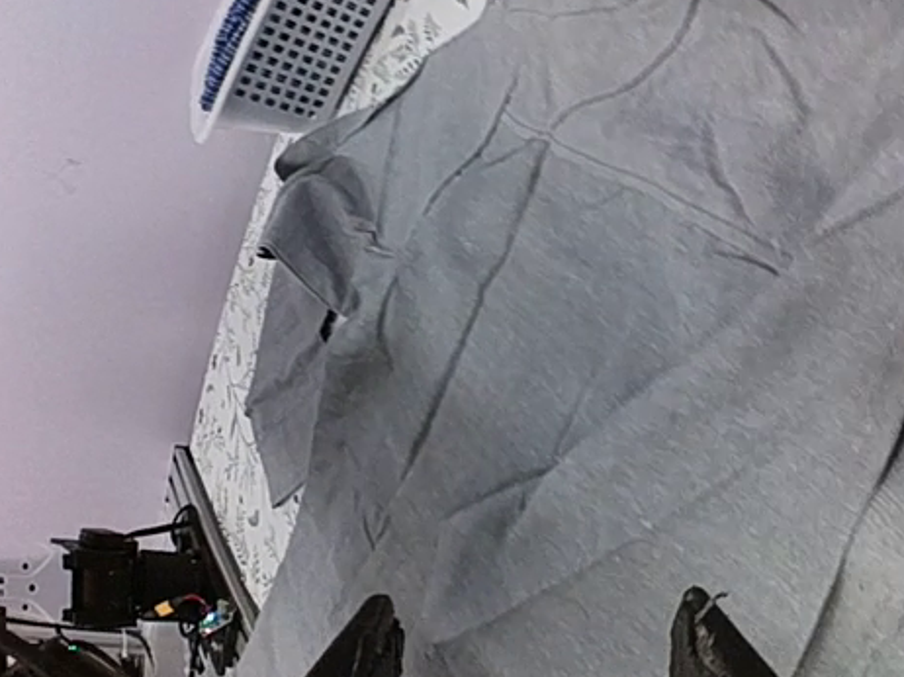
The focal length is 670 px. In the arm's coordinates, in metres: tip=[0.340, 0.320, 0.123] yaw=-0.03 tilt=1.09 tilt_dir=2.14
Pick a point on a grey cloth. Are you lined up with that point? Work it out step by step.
Grey cloth: pixel (636, 255)
Where the gripper would land if lowered vertically: (830, 560)
Error right in the picture ≈ -0.065 m
Error up in the picture ≈ 0.117 m
Picture right, in the arm's axes = (cos(yaw), sin(yaw)) = (cos(-0.03), sin(-0.03)) = (1.000, -0.030)
Picture up, in the arm's axes = (-sin(yaw), cos(yaw)) = (0.030, 1.000)
Move = error right × picture right + error up × picture up = -0.065 × (1.000, -0.030) + 0.117 × (0.030, 1.000) = (-0.061, 0.119) m
New position = tip + move = (0.340, 0.320) + (-0.061, 0.119) = (0.279, 0.439) m
Length of the move = √((-0.061)² + 0.119²) = 0.134 m
Lined up (within 0.02 m)? 0.134 ≥ 0.02, so no
